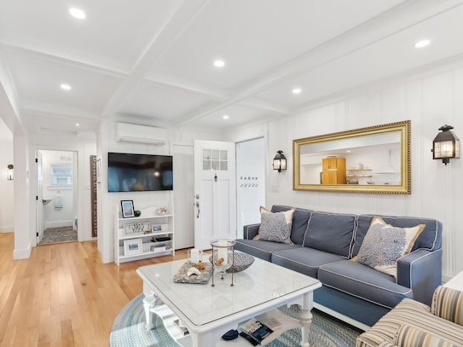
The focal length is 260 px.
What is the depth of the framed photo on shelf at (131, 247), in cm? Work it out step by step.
Endpoints: (123, 247), (142, 247)
Real size ≈ 30.8 cm
Apparent size = 142 - 123 = 19 px
Distance from the camera = focal length · real size / apparent size = 260 · 30.8 / 19 = 421.5 cm
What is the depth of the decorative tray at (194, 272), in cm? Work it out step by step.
Endpoints: (174, 274), (211, 276)
Real size ≈ 28.4 cm
Apparent size = √((211 - 174)² + (276 - 274)²) = 37 px
Distance from the camera = focal length · real size / apparent size = 260 · 28.4 / 37 = 199.6 cm
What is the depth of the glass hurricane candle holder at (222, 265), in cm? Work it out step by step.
Endpoints: (213, 240), (214, 286)
Real size ≈ 36.8 cm
Apparent size = √((214 - 213)² + (286 - 240)²) = 46 px
Distance from the camera = focal length · real size / apparent size = 260 · 36.8 / 46 = 208.0 cm
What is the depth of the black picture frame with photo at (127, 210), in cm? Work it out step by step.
Endpoints: (127, 199), (127, 218)
Real size ≈ 29.8 cm
Apparent size = 218 - 199 = 19 px
Distance from the camera = focal length · real size / apparent size = 260 · 29.8 / 19 = 407.8 cm
